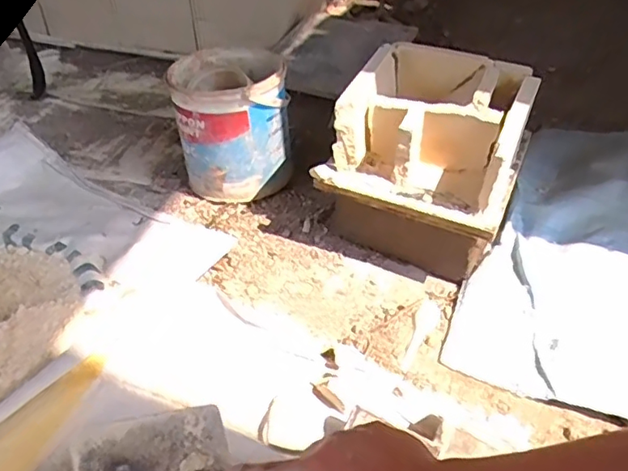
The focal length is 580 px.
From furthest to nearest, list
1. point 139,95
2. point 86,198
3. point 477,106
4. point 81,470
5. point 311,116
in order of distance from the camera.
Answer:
point 139,95 > point 311,116 > point 86,198 > point 477,106 > point 81,470

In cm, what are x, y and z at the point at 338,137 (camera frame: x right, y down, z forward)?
(3.2, -12.5, 74.1)

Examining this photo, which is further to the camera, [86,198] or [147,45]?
[147,45]

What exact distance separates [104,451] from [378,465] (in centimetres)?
25.0

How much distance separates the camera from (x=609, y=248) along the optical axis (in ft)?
2.624

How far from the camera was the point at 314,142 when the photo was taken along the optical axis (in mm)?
1071

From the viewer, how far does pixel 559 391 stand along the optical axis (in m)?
0.654

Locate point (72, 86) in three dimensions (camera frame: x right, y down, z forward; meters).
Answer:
(-0.514, -0.316, 1.226)

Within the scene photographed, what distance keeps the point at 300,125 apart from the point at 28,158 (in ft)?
1.578

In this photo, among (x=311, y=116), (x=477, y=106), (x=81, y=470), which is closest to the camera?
(x=81, y=470)

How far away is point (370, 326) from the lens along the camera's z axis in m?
0.724

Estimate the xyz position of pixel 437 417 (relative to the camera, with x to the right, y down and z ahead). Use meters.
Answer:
(0.130, 0.193, 0.610)

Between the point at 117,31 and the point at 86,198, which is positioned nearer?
the point at 86,198

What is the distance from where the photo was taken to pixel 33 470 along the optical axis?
0.600 metres

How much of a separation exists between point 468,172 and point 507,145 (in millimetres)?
65

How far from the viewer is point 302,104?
111.6cm

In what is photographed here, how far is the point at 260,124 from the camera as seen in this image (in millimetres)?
840

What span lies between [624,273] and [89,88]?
107.0cm

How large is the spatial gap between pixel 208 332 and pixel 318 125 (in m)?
0.514

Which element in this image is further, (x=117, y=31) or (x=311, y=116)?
(x=117, y=31)

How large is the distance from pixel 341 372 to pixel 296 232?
26.4cm

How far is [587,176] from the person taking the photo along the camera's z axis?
0.949m

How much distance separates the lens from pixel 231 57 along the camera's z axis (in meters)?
0.929
